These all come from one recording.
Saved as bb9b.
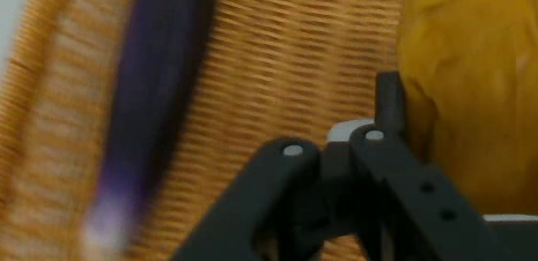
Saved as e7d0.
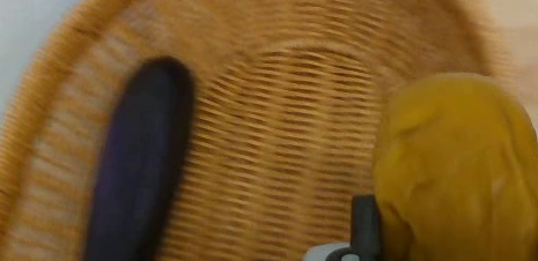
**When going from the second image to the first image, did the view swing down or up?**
Down

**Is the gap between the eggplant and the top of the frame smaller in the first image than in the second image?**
Yes

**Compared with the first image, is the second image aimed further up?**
Yes

